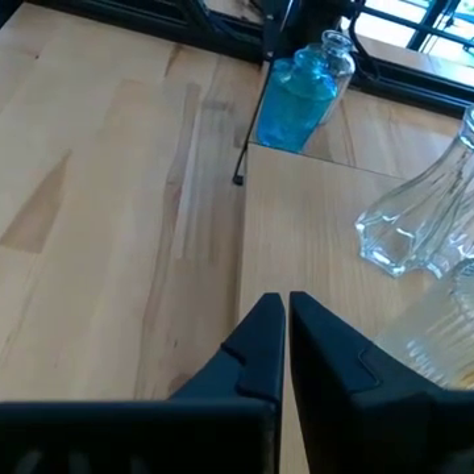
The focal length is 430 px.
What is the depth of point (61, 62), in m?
0.463
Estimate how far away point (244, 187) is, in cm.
35.9
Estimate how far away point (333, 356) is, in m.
0.070
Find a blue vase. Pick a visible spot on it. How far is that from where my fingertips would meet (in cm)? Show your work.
Where the fingertips would meet: pixel (287, 311), depth ≈ 10.9 cm
Blue vase: pixel (299, 96), depth ≈ 41.2 cm
Ahead = object depth - fingertip depth = 41.2 - 10.9 = 30.3 cm
Right of the fingertips ≈ 4.1 cm
Down from the fingertips ≈ -15.4 cm
Straight-line distance = √(ahead² + right² + down²) = √(30.3² + 4.1² + (-15.4)²) = 34.2 cm
